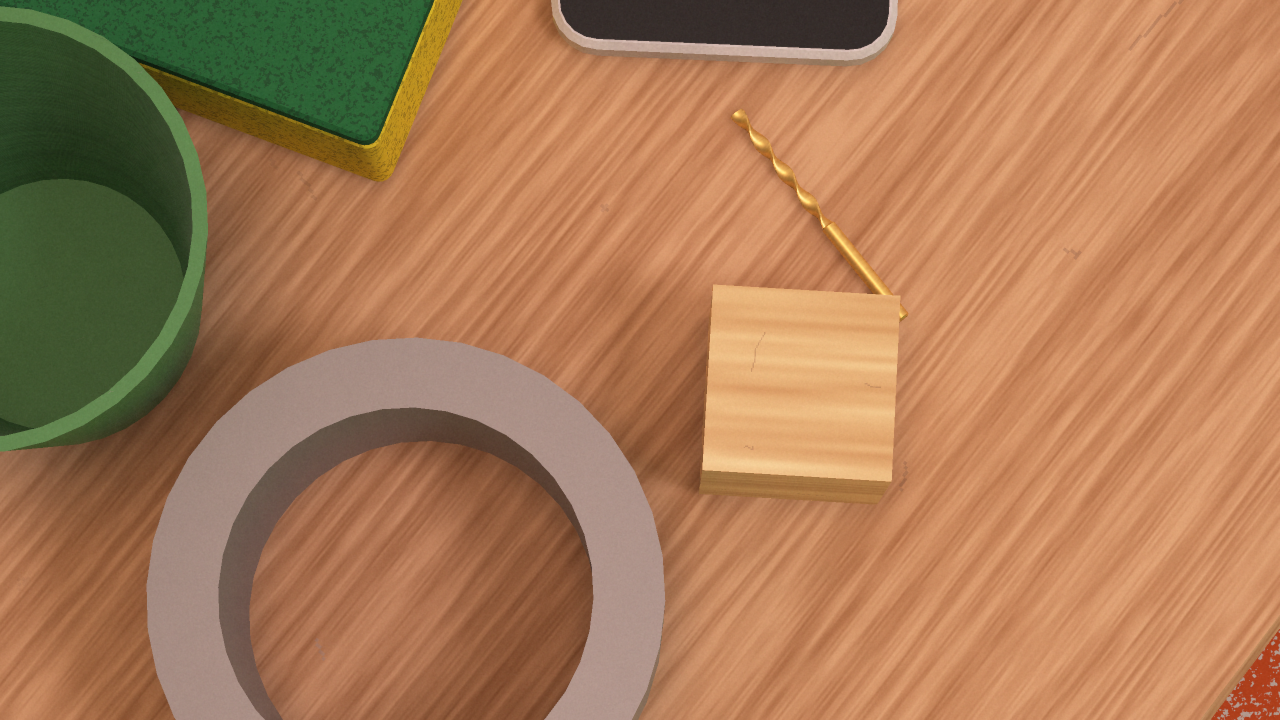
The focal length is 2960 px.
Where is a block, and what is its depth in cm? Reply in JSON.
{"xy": [799, 394], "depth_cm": 61.4}
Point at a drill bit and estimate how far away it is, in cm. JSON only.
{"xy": [816, 211], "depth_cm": 65.8}
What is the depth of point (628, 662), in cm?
59.6
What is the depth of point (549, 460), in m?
0.603
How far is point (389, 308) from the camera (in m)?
0.657
